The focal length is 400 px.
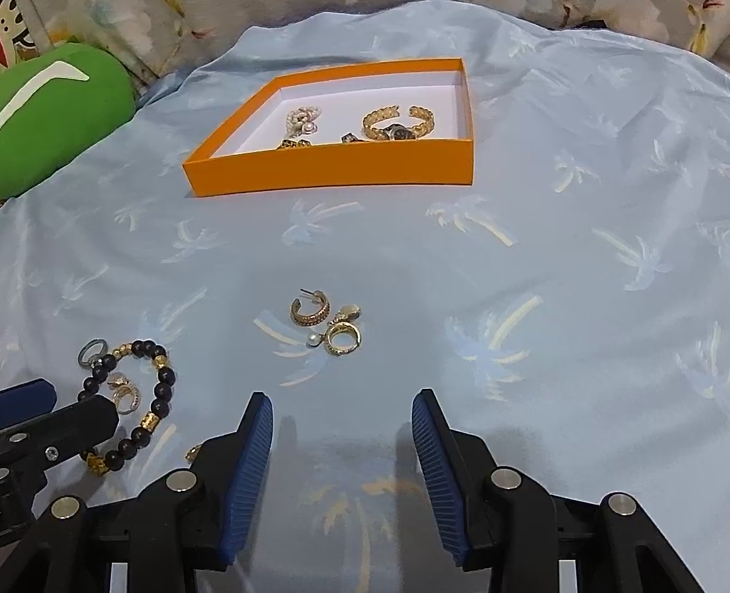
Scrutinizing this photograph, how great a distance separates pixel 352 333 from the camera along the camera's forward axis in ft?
0.561

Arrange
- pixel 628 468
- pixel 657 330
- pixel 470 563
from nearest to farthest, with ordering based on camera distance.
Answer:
pixel 470 563 < pixel 628 468 < pixel 657 330

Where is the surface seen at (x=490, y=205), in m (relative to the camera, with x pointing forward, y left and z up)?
(0.223, -0.073, 0.053)

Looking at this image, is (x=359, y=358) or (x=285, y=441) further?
(x=359, y=358)

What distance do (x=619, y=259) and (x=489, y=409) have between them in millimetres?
111

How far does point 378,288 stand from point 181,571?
0.496 ft

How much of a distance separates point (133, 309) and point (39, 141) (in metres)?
0.501

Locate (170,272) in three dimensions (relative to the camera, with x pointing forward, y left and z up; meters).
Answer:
(0.223, 0.117, 0.015)

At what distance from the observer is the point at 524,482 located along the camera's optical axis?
0.075 m

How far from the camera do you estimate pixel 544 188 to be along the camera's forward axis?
0.228 meters

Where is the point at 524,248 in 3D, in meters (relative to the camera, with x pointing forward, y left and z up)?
(0.193, -0.081, 0.024)

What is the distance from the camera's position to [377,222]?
0.225 metres

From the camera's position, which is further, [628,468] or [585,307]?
[585,307]

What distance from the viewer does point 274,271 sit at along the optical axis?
208 mm

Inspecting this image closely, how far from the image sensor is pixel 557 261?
0.183 m

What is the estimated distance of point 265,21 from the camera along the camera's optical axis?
495mm

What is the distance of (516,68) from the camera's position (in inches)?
14.04

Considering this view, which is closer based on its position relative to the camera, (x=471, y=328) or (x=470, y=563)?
(x=470, y=563)

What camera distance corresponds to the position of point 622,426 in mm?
120

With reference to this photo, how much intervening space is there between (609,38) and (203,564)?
2.071 feet

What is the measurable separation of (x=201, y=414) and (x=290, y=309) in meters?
0.064

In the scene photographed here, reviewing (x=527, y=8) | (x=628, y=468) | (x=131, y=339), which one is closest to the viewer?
(x=628, y=468)

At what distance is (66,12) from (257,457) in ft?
2.761
